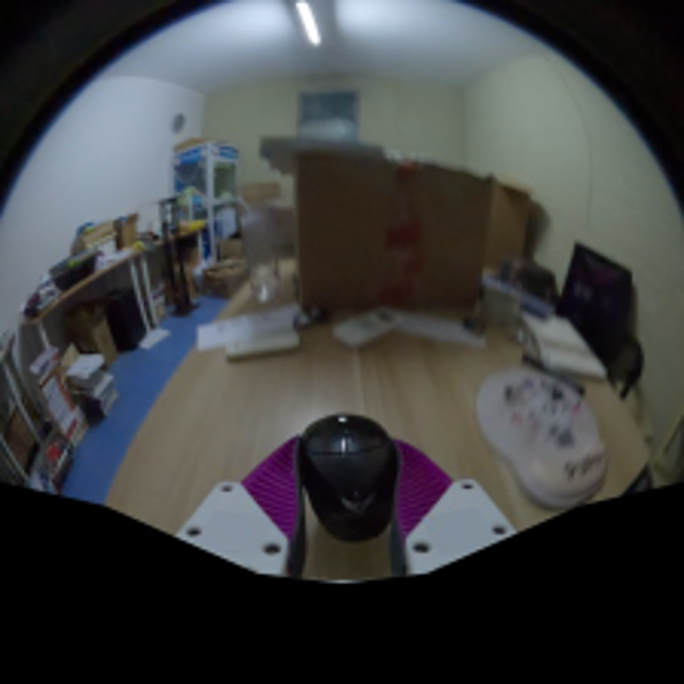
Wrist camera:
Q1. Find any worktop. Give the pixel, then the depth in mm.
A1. (438, 389), 346 mm

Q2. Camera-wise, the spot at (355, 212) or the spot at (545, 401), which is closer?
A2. It looks like the spot at (545, 401) is nearer.

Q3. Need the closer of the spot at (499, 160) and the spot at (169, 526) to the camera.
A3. The spot at (169, 526) is closest.

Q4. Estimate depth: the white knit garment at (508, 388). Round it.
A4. I can't see the white knit garment here.

